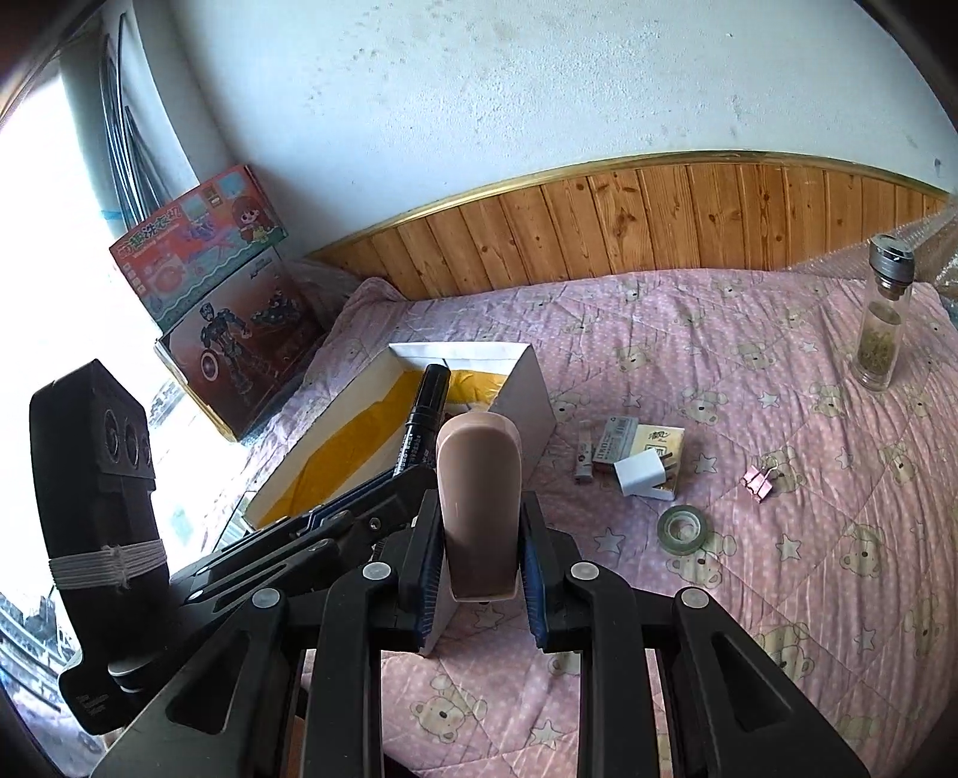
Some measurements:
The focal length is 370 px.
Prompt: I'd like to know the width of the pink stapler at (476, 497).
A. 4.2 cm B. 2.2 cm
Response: B. 2.2 cm

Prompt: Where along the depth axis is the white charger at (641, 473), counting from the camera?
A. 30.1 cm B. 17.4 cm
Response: A. 30.1 cm

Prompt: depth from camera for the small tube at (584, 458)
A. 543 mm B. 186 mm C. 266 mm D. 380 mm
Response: D. 380 mm

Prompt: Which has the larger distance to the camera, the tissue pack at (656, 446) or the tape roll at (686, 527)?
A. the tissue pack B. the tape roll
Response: A. the tissue pack

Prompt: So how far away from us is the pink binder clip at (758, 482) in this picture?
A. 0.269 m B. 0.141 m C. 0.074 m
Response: A. 0.269 m

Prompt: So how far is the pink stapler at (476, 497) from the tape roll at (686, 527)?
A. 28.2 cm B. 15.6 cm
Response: A. 28.2 cm

